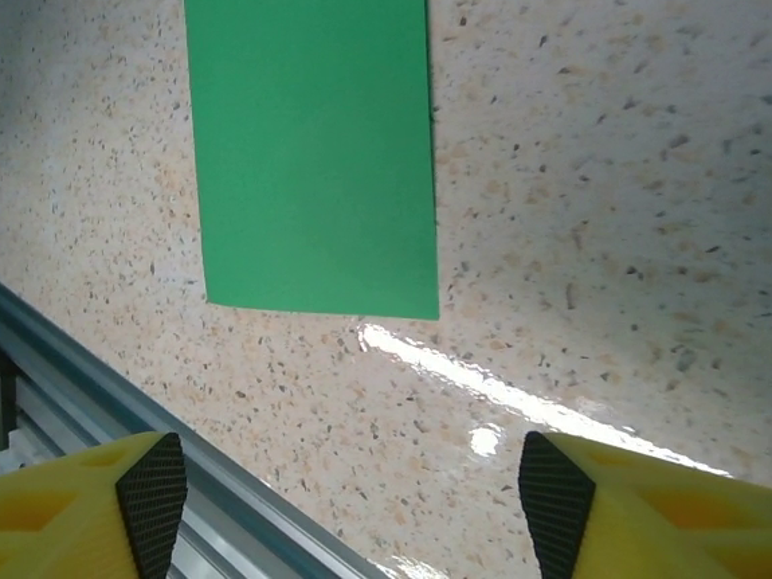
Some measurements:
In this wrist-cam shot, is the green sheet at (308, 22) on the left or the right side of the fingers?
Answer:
Easy: left.
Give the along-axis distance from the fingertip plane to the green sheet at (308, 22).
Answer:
11 cm more.
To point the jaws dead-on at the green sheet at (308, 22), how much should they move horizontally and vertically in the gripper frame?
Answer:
You'd move 1 cm to the left and 7 cm up.
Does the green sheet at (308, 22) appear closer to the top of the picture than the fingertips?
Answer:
Yes.
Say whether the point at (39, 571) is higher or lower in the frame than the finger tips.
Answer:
The point at (39, 571) is lower in the frame.
